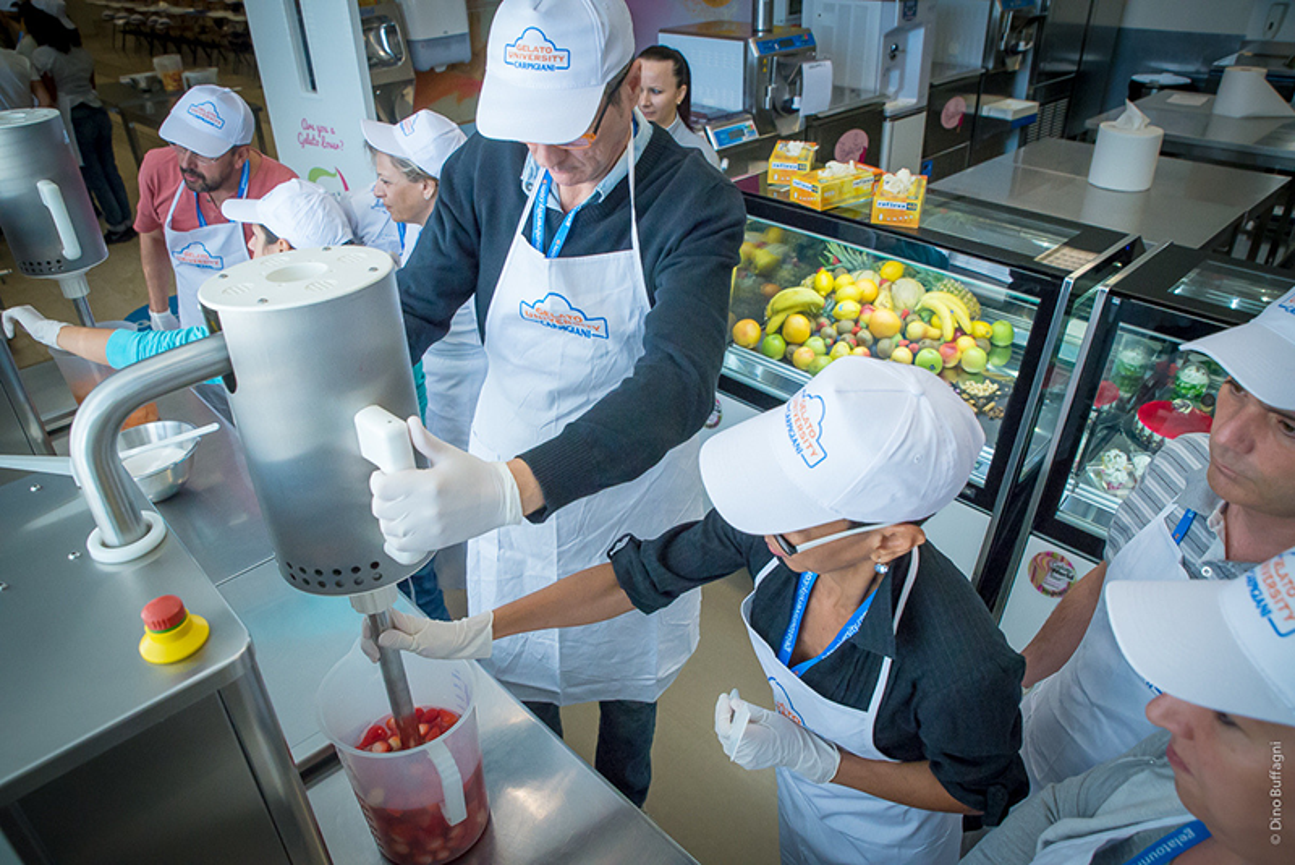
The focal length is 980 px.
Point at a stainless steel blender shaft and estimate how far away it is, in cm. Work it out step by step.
Location: (395, 682)
Edge pixels: (376, 613), (411, 747)
Span in the image = √((411 - 376)² + (747 - 613)²) = 138 px
True span ≈ 16.2 cm
Depth = focal length × true span / span in the image = 980 × 16.2 / 138 = 115.0 cm
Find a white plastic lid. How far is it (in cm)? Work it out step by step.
Location: (295, 279)
Edge pixels: (198, 295), (394, 263)
Span in the image = √((394 - 198)² + (295 - 263)²) = 199 px
True span ≈ 17.7 cm
Depth = focal length × true span / span in the image = 980 × 17.7 / 199 = 87.2 cm
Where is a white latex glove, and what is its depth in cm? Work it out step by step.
Location: (442, 498)
Edge pixels: (373, 504), (517, 490)
Span in the image = √((517 - 373)² + (504 - 490)²) = 145 px
True span ≈ 15.1 cm
Depth = focal length × true span / span in the image = 980 × 15.1 / 145 = 102.1 cm
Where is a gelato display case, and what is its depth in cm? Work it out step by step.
Location: (918, 319)
Edge pixels: (734, 274), (1051, 352)
Span in the image = √((1051 - 734)² + (352 - 274)²) = 326 px
True span ≈ 81.2 cm
Depth = focal length × true span / span in the image = 980 × 81.2 / 326 = 244.1 cm
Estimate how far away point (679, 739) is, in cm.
239.5
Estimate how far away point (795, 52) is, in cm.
351.8
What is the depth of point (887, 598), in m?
1.23
